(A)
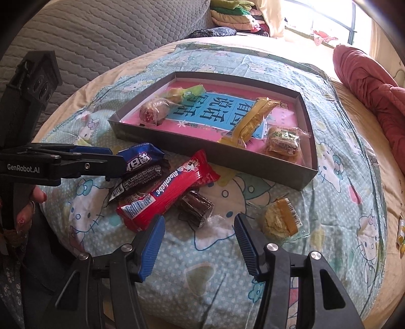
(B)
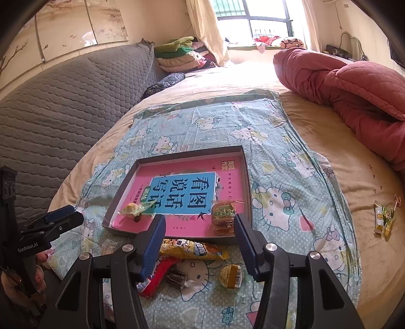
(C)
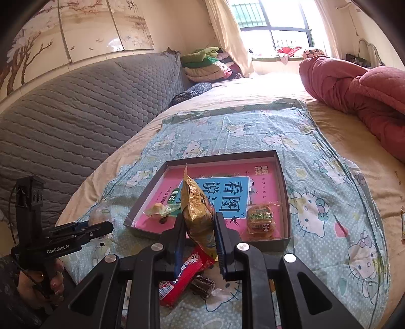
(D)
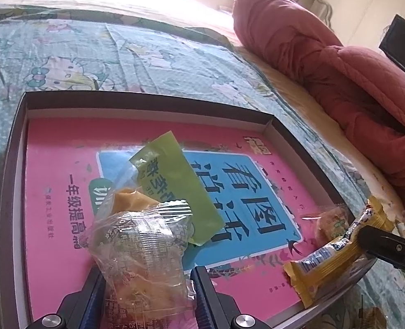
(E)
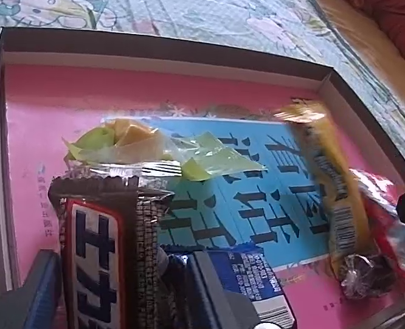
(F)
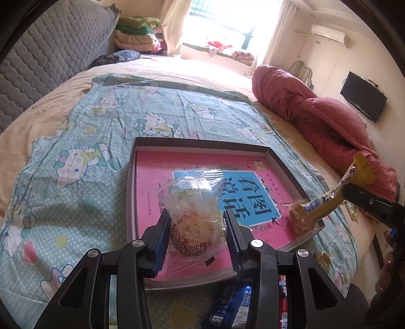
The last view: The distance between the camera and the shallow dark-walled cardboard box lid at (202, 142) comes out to 291 mm.
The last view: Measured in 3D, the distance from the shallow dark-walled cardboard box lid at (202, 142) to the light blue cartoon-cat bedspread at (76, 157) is 232 mm.
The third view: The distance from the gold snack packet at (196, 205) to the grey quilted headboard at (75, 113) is 810 mm.
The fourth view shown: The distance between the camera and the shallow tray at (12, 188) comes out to 120 mm.
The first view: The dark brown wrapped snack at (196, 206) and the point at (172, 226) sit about 34 mm from each other.
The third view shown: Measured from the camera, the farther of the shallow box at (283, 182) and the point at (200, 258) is the shallow box at (283, 182).
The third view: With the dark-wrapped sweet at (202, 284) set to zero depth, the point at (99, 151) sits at 488 mm.
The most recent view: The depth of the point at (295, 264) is 59 mm.
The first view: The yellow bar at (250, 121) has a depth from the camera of 181 mm.
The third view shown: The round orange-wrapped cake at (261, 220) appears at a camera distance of 208 mm.
